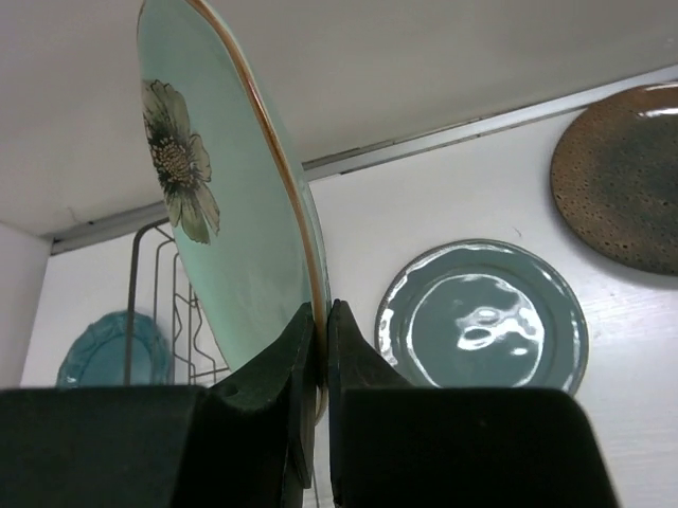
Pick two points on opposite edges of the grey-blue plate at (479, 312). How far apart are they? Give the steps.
Physical size ≈ 22.2 cm
Edges: (378, 309), (583, 319)
Size in the image = √((583 − 378)² + (319 − 309)²) = 205 px
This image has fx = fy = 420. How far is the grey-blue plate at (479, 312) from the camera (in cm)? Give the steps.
Distance = focal length × physical size / size in the image = 420 × 22.2 / 205 = 45.5 cm
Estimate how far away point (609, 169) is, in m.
0.485
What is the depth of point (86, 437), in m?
0.031
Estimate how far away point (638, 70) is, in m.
0.545
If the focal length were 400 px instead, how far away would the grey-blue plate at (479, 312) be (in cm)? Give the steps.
Distance = focal length × physical size / size in the image = 400 × 22.2 / 205 = 43.3 cm
